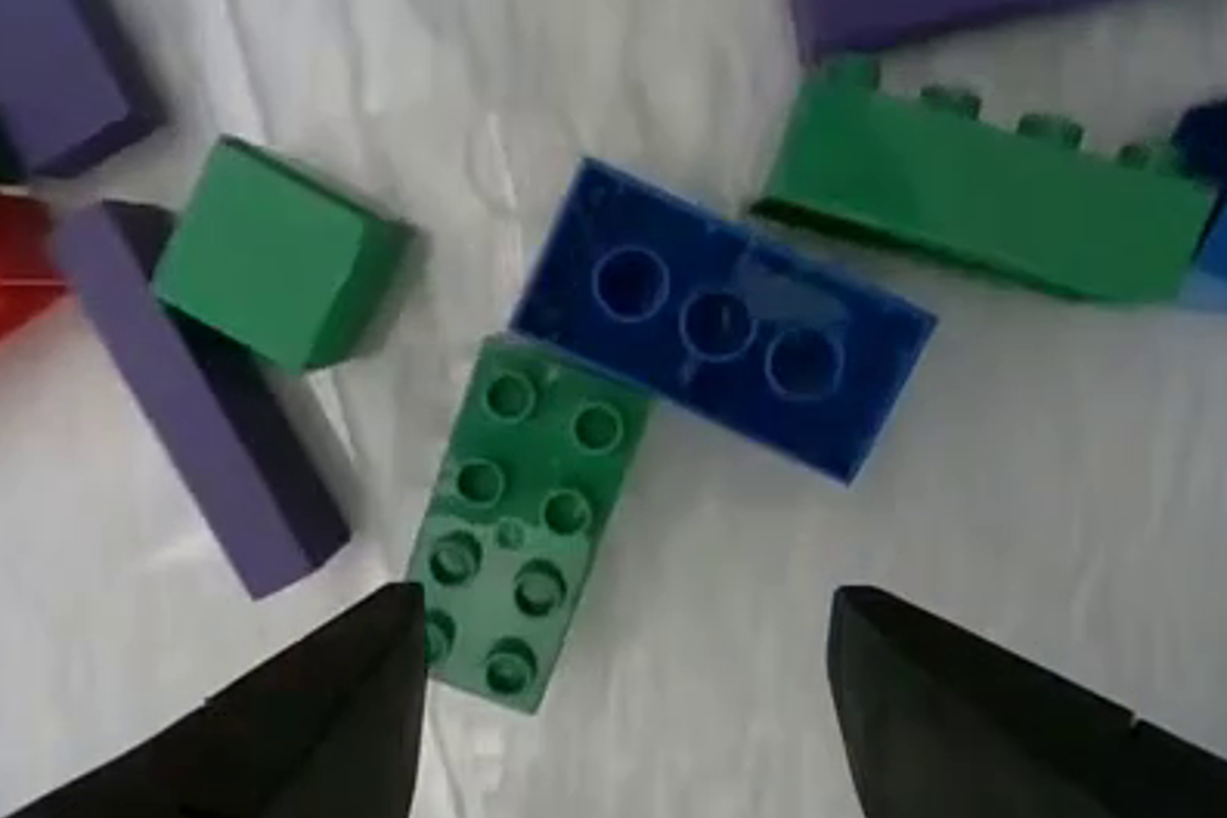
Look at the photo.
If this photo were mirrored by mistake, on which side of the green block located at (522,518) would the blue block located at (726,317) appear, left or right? left
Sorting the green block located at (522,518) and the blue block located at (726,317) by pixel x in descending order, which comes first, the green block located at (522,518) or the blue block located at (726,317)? the blue block
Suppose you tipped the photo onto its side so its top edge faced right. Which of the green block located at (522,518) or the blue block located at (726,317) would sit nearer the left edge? the green block
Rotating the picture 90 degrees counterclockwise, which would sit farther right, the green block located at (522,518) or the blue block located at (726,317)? the green block
